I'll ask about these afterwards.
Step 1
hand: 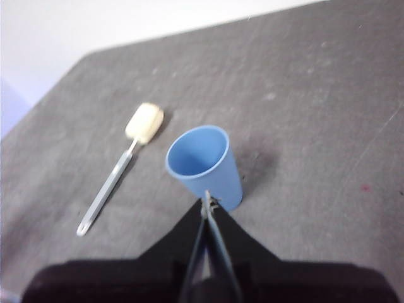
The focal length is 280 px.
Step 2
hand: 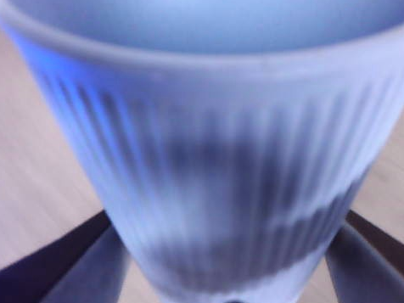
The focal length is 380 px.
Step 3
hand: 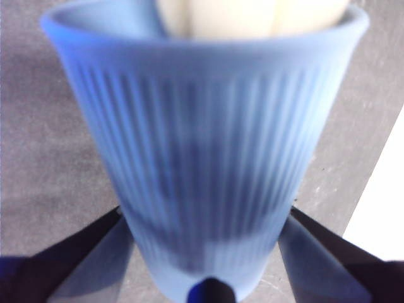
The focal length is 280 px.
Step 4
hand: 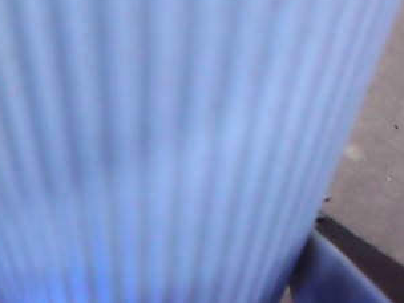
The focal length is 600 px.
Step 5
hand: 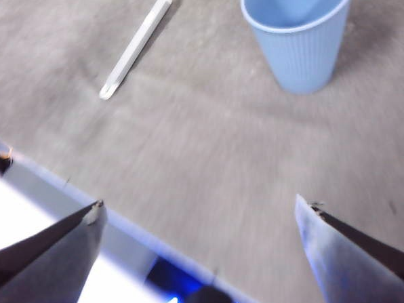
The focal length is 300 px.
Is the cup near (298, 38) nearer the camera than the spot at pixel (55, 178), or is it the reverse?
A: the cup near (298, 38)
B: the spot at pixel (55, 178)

A

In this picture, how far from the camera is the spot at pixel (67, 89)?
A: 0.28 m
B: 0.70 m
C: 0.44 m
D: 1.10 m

C

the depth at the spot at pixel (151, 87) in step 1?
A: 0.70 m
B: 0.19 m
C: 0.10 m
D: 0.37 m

A

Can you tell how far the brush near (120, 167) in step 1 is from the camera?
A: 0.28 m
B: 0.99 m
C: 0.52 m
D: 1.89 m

C

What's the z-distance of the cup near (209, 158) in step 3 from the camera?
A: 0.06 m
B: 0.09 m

A

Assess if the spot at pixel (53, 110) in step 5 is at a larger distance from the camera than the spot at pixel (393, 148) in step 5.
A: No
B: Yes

B

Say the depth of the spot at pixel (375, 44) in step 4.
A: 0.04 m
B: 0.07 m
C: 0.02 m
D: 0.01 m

B

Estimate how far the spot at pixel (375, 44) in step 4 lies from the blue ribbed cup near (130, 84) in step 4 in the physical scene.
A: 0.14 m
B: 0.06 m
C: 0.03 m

C

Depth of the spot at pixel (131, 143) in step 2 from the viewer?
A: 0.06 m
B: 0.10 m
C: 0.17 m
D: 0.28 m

A

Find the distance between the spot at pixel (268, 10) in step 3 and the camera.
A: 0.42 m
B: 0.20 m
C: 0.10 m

C

